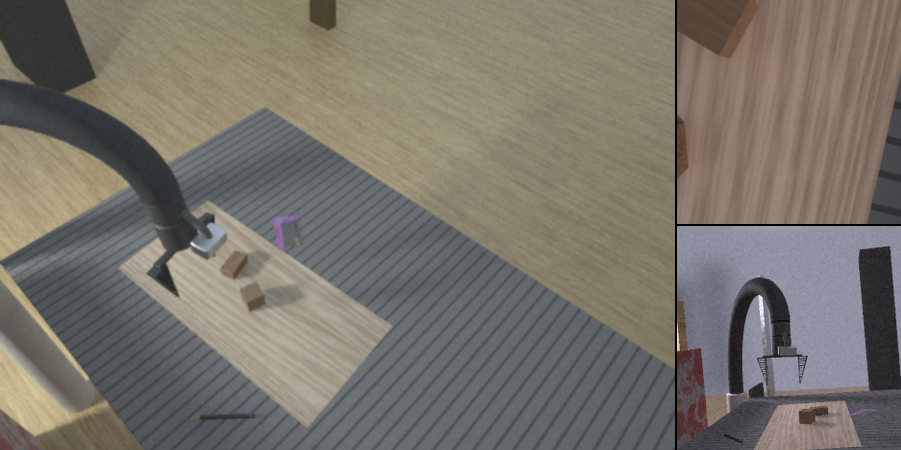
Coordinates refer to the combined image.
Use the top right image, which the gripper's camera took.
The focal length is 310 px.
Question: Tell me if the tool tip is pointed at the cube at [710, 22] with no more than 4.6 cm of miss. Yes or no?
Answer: no

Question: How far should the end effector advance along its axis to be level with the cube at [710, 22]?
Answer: I'd say 78 mm.

